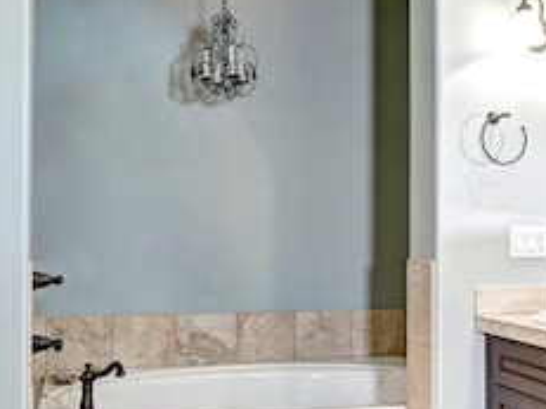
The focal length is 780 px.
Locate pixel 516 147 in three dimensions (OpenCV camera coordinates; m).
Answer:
(0.84, -0.19, 2.65)

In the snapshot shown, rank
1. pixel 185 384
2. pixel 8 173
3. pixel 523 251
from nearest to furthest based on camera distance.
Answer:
1. pixel 8 173
2. pixel 523 251
3. pixel 185 384

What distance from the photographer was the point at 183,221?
3617 millimetres

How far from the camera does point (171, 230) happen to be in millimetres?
3599

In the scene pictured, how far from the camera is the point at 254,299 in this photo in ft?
12.1

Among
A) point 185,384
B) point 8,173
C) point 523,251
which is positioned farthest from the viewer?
point 185,384

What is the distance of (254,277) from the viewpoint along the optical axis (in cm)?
369

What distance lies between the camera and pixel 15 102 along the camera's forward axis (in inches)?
88.9

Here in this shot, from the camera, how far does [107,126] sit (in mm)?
3542

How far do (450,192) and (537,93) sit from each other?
0.50m

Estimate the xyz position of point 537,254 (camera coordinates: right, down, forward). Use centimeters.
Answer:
(91, 17, 265)

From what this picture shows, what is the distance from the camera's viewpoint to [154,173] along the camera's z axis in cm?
359

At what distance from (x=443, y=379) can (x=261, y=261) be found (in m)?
1.32

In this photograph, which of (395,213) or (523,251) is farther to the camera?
(395,213)

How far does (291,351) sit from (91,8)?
1838mm

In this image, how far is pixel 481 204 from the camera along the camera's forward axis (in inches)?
103

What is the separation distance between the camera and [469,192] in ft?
8.50

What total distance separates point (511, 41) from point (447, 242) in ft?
2.39

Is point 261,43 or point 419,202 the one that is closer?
point 419,202

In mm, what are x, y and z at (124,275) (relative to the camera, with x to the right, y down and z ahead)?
(-673, 322, 3543)

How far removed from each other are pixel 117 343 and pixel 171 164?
2.79 ft

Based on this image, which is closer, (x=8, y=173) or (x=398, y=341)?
(x=8, y=173)

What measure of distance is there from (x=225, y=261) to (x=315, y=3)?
4.34 feet
